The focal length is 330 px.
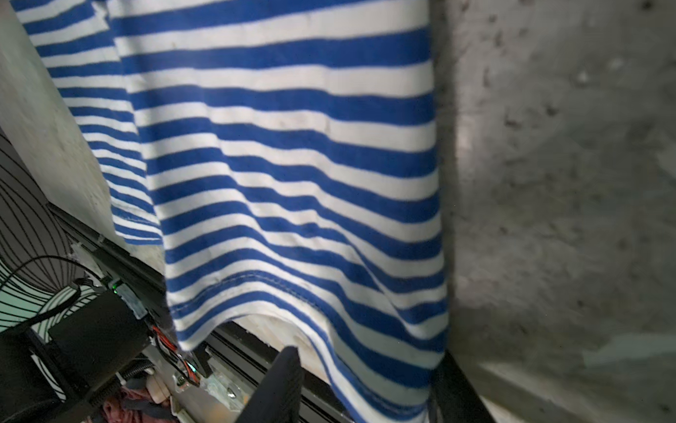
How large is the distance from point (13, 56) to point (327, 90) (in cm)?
28.1

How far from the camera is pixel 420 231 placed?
6.8 cm

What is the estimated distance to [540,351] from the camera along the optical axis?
7.2 cm

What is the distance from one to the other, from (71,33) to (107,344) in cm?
26.2

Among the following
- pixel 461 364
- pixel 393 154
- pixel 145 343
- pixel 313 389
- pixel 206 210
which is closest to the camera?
pixel 393 154

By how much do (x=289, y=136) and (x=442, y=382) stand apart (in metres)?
0.06

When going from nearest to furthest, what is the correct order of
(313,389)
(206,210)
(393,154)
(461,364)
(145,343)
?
1. (393,154)
2. (461,364)
3. (206,210)
4. (313,389)
5. (145,343)

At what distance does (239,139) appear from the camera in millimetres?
83

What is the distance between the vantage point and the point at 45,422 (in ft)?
0.88

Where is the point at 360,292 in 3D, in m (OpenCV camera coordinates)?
(0.006, 0.019, 0.086)

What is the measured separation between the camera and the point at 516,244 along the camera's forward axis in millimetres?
62

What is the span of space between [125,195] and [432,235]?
16.4cm

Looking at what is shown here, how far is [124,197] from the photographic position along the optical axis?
17.4 centimetres

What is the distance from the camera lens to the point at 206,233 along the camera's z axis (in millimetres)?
119

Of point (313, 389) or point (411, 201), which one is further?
point (313, 389)

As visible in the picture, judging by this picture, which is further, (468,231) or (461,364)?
(461,364)

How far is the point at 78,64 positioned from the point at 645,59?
180mm

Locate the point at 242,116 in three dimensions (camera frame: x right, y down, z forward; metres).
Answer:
(-0.022, -0.021, 0.077)

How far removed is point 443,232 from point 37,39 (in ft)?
0.64

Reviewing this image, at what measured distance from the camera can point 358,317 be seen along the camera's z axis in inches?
3.52

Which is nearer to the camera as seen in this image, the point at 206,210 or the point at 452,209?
the point at 452,209

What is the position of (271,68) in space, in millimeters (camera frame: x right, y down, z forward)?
(-13, -27, 64)

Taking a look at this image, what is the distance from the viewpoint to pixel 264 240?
0.353 ft
